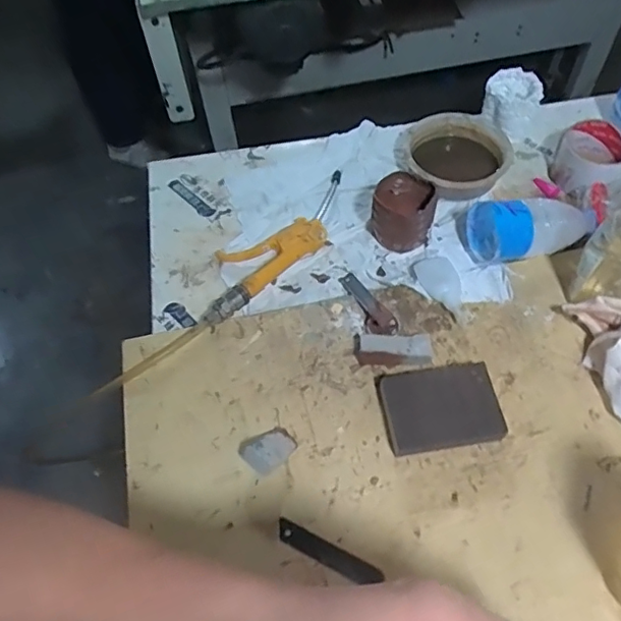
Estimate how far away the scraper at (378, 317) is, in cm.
58.3
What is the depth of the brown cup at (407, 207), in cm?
63.2
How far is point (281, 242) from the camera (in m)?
0.629
